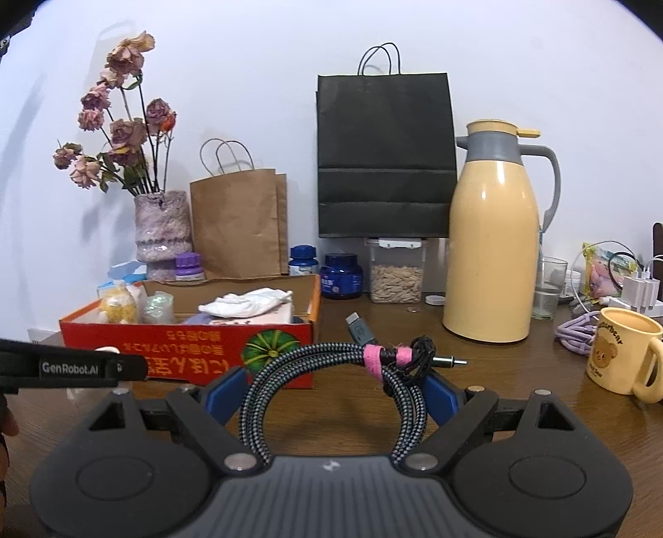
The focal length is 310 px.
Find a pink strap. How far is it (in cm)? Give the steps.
Pixel: (371, 351)
Opposite edges: (372, 344), (372, 376)
Size in the image = 376 - 344 = 32 px
True size ≈ 1.5 cm
Distance from the camera = focal length × true size / size in the image = 310 × 1.5 / 32 = 14.5 cm
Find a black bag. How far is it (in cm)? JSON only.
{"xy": [385, 131], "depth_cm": 48.4}
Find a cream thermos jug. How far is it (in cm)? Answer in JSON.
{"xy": [493, 215], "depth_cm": 34.3}
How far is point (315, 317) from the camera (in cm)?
29.0
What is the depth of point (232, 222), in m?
0.576
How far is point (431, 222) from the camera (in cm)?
50.9
